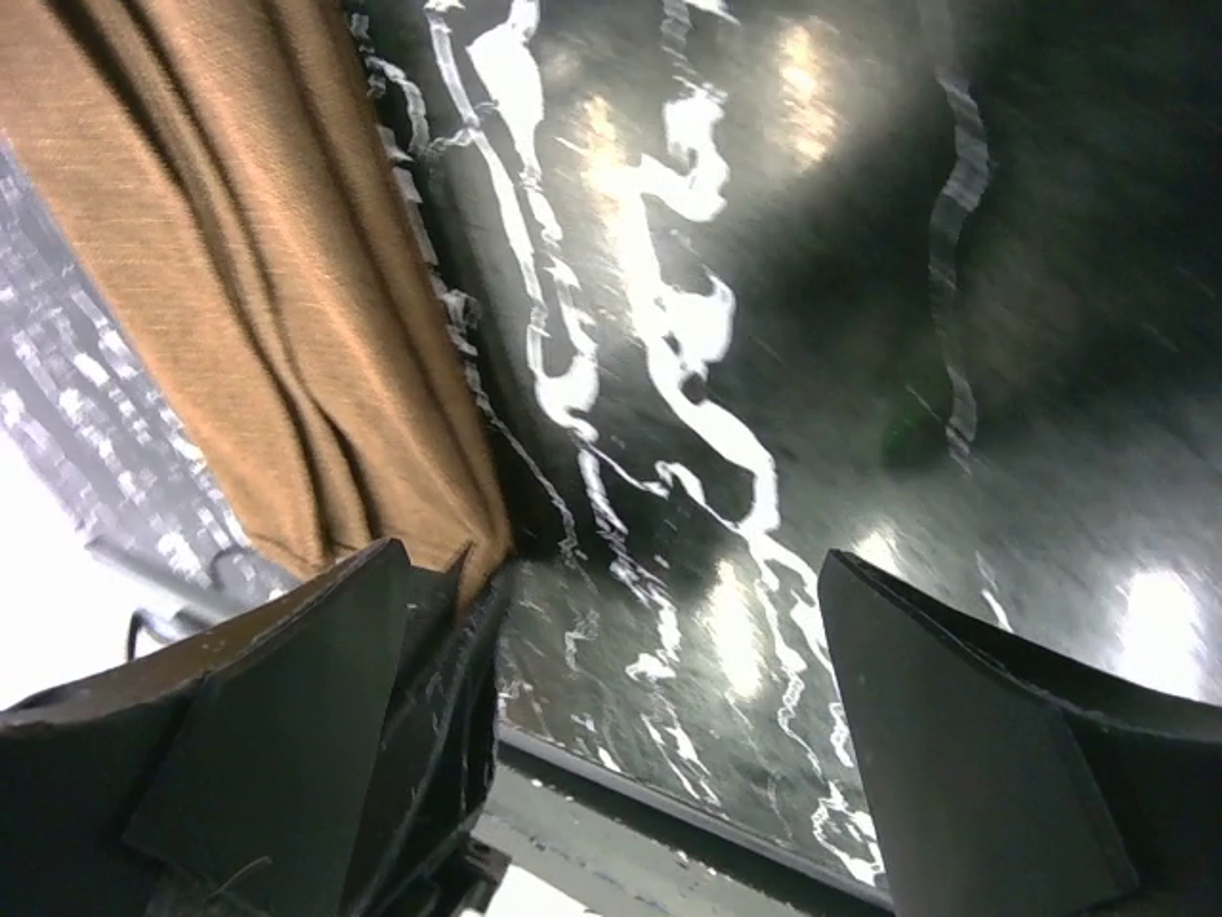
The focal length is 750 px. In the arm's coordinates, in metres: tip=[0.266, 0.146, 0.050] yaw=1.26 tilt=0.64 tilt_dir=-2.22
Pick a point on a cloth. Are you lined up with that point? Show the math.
Cloth: pixel (197, 142)
Going straight down, the gripper lands at: (711, 458)
Gap right in the picture ≈ -0.152 m
Gap up in the picture ≈ 0.053 m
Picture right, in the arm's axes = (cos(yaw), sin(yaw)) = (cos(1.26), sin(1.26)) = (0.306, 0.952)
Picture up, in the arm's axes = (-sin(yaw), cos(yaw)) = (-0.952, 0.306)
Move = gap right × picture right + gap up × picture up = -0.152 × (0.306, 0.952) + 0.053 × (-0.952, 0.306) = (-0.097, -0.128) m
Target = tip + move = (0.266, 0.146) + (-0.097, -0.128) = (0.169, 0.018) m
Length of the move = √((-0.097)² + (-0.128)²) = 0.161 m
Lined up (within 0.02 m)? 0.161 ≥ 0.02, so no
